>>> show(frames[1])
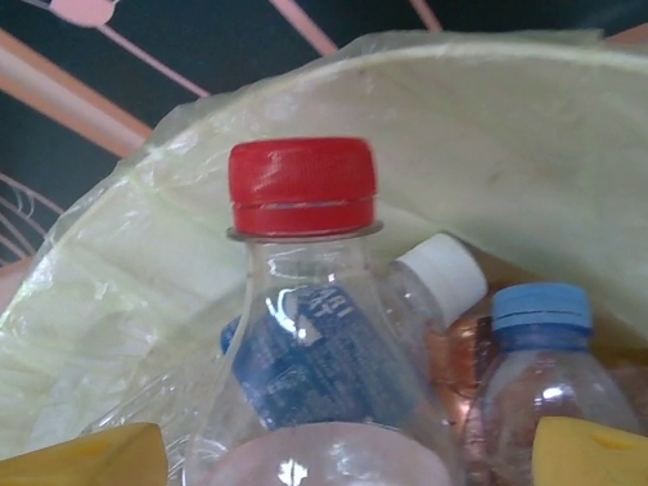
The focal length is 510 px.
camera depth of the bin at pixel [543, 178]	12.8 centimetres
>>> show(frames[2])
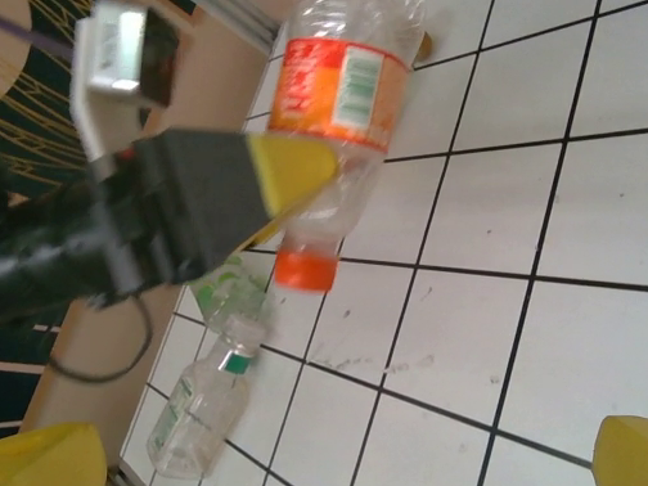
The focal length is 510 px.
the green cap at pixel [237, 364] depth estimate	48.7 centimetres
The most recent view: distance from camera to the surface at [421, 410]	34.9 centimetres
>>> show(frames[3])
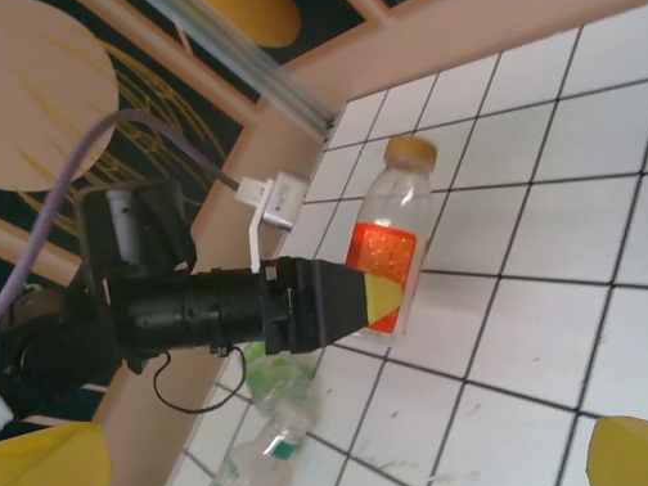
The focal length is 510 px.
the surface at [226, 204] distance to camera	82.7 centimetres
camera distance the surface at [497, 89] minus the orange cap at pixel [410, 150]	21.3 centimetres
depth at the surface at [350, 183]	72.7 centimetres
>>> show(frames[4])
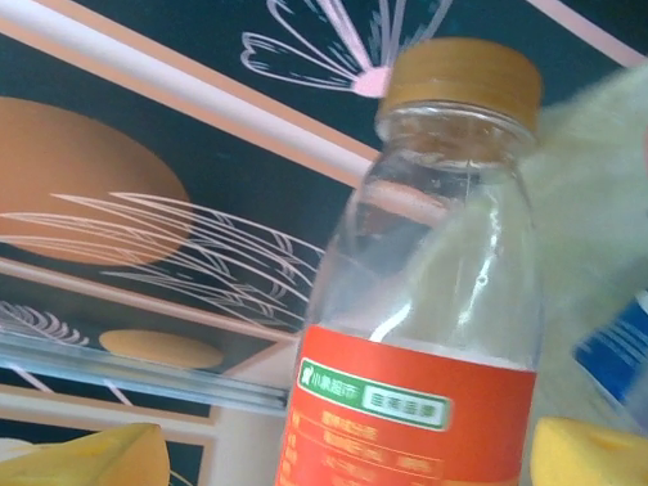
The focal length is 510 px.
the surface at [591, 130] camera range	12.5 centimetres
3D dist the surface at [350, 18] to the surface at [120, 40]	12.3 centimetres
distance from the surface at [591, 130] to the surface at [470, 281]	5.2 centimetres
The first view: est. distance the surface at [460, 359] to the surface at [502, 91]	11.4 centimetres
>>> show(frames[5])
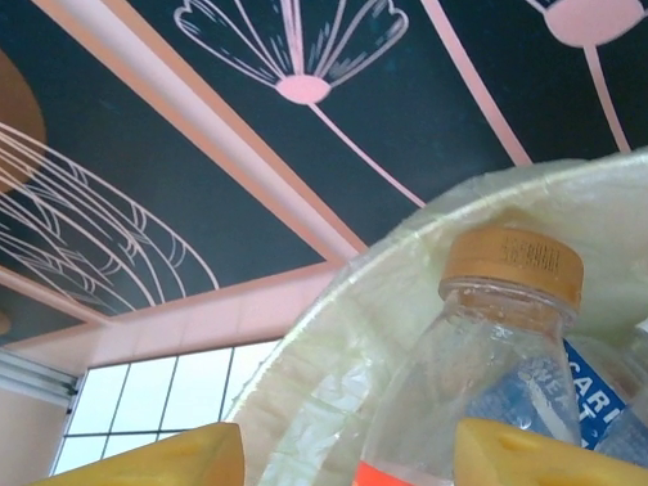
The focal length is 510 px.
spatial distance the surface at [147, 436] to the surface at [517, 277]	60.7 centimetres
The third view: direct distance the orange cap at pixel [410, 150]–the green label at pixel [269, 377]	30.0 centimetres
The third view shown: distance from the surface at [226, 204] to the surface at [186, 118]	14.4 centimetres
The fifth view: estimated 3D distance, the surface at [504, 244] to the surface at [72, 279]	49.3 centimetres
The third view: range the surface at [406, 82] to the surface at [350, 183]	17.4 centimetres
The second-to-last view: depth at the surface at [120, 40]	27.4 centimetres
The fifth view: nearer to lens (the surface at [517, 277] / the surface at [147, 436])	the surface at [517, 277]
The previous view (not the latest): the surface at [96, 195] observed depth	40.3 centimetres
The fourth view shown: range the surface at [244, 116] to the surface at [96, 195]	16.0 centimetres
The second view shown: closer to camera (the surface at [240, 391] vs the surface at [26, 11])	the surface at [240, 391]
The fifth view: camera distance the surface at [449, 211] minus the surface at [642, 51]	-9.2 centimetres
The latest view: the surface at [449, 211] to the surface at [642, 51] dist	17.3 centimetres
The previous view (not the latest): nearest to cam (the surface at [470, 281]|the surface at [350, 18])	the surface at [470, 281]
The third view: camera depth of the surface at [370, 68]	76.0 centimetres
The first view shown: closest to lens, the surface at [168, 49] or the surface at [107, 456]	the surface at [107, 456]
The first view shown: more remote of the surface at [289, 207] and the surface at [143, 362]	the surface at [143, 362]
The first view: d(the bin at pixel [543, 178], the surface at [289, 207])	7.1 centimetres
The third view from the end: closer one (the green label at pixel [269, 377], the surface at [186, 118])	the green label at pixel [269, 377]
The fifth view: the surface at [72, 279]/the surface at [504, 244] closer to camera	the surface at [504, 244]
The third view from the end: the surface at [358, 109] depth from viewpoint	82.2 centimetres
